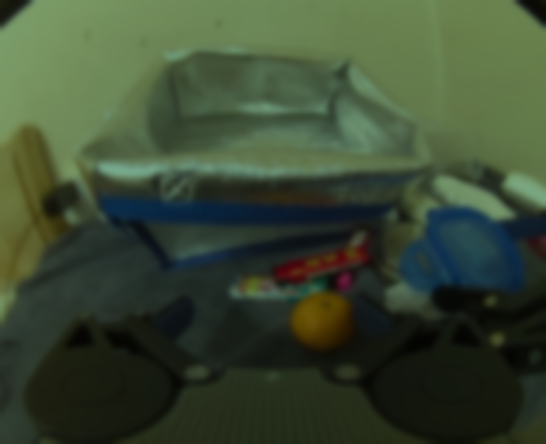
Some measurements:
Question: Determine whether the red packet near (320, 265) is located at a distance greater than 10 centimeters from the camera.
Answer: Yes.

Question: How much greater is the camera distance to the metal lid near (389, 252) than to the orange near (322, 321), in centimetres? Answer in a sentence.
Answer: The distance from the camera to the metal lid near (389, 252) exceeds that to the orange near (322, 321) by 4.7 centimeters.

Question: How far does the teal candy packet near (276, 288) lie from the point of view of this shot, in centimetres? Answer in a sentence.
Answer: The camera depth at the teal candy packet near (276, 288) is 19.6 centimeters.

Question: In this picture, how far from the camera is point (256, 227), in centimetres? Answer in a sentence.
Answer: In this image, the depth of point (256, 227) is roughly 23.0 centimeters.

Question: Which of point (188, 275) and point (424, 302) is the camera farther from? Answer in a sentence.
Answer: Out of point (188, 275) and point (424, 302), the one further from the camera is point (188, 275).

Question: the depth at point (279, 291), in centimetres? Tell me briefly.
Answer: Point (279, 291) has a depth from the camera of 19.3 centimeters.

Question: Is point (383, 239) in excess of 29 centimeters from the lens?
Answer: No.

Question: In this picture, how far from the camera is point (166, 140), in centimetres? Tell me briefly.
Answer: The picture puts point (166, 140) at a depth of 28.9 centimeters.

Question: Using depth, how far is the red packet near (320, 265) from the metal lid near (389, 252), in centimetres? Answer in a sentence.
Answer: Between the red packet near (320, 265) and the metal lid near (389, 252), the distance is 5.7 centimeters.

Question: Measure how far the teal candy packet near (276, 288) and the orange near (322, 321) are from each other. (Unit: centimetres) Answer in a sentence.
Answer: Between the teal candy packet near (276, 288) and the orange near (322, 321), the distance is 5.9 centimeters.

